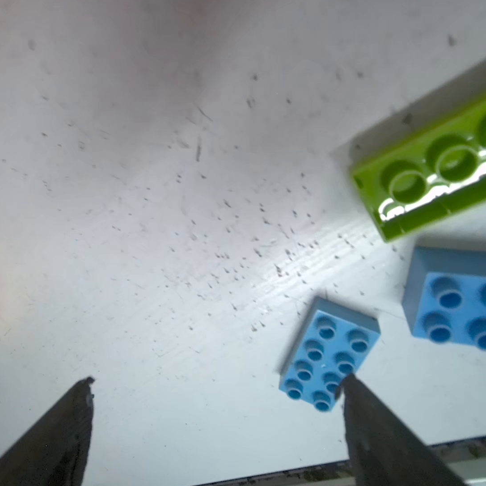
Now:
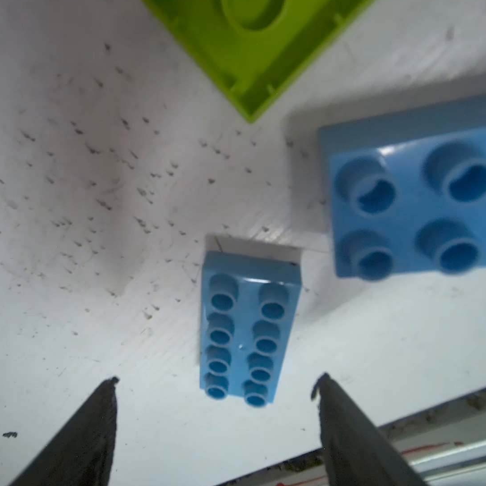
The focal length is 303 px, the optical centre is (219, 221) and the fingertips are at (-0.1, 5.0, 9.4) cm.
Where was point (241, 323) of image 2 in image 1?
[329, 349]
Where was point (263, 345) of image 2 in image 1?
[344, 368]
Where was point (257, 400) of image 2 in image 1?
[323, 406]
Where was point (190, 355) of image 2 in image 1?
[273, 364]
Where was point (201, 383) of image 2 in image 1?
[281, 386]
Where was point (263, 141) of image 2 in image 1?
[378, 244]
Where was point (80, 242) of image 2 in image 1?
[228, 270]
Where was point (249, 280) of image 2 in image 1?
[344, 322]
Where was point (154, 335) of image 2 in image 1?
[252, 343]
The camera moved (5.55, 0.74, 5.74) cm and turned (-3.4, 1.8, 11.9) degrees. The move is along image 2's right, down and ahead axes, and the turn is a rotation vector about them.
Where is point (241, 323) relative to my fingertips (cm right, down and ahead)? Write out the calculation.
In image 1: (329, 349)
Lens distortion: small
Without the rotation = (329, 349) rotated by (3.4, -1.8, -11.9) degrees = (338, 304)
Shift in x = 338 - 241 = 97 px
Pixels from centre = 338 - 219 = 119 px
Depth = (focal length * move right - pixels from centre * move ahead) / shift = (303 * 5.55 - 119 * 5.74) / 97 = (1681.65 - 683.06) / 97 = 998.59 / 97 = 10.3 cm
Right of the camera ~ 0.8 cm
Down from the camera ~ 3.2 cm
Offset = (right, down, depth) - fingertips = (0.8, 3.2, 10.3) - (-0.1, 5.0, 9.4) = (0.9, -1.8, 0.9) cm
Would the fingertips close on that exact spot? no
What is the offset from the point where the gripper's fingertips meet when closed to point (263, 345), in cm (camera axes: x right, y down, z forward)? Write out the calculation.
In image 1: (344, 368)
Lens distortion: small
Without the rotation = (344, 368) rotated by (3.4, -1.8, -11.9) degrees = (355, 318)
Shift in x = 355 - 263 = 92 px
Pixels from centre = 355 - 219 = 136 px
Depth = (focal length * move right - pixels from centre * move ahead) / shift = (303 * 5.55 - 136 * 5.74) / 92 = (1681.65 - 780.64) / 92 = 901.01 / 92 = 9.8 cm
Right of the camera ~ 1.4 cm
Down from the camera ~ 3.8 cm
Offset = (right, down, depth) - fingertips = (1.4, 3.8, 9.8) - (-0.1, 5.0, 9.4) = (1.5, -1.2, 0.4) cm
Would the fingertips close on that exact spot? maybe
